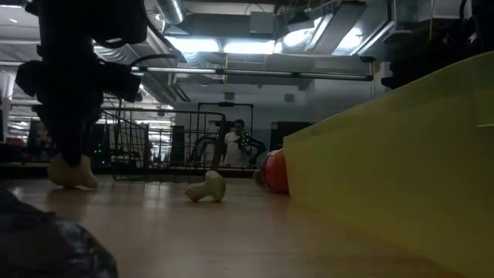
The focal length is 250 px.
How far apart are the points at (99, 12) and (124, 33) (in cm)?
3.2
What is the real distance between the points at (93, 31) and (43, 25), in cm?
6.1
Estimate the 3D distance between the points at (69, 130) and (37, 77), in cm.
7.3
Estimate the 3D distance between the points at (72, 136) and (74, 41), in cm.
11.9
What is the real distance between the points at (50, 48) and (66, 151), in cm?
12.6
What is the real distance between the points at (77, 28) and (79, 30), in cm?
0.3
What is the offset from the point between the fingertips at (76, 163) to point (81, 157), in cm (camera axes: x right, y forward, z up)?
-1.0, 2.4, 0.5
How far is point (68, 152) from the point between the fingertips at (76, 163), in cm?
3.7
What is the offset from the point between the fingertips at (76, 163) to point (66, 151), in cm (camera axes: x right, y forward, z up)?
1.0, -3.3, 1.7
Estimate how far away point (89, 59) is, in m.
0.321
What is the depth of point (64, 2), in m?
0.307
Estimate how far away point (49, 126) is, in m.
0.283
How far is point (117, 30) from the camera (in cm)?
30.4
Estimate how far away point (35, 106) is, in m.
0.264
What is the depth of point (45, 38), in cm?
30.4
